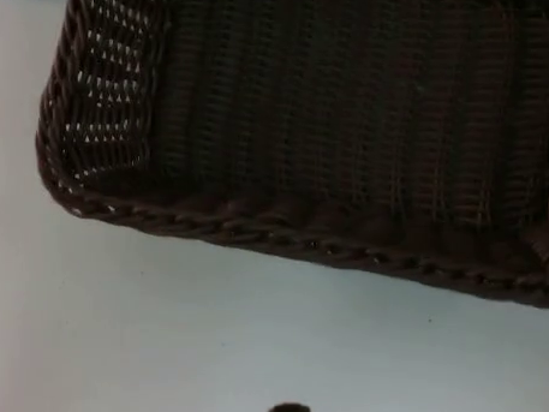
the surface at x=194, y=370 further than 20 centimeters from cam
Yes
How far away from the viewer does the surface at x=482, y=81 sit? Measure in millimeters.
398 millimeters, roughly.
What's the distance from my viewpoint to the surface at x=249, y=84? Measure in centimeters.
42.9 centimeters from the camera.
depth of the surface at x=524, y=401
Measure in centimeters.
The depth is 36.8 centimeters.
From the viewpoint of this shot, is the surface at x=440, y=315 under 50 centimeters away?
Yes
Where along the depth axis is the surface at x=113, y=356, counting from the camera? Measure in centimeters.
The surface at x=113, y=356 sits about 42.9 centimeters away.
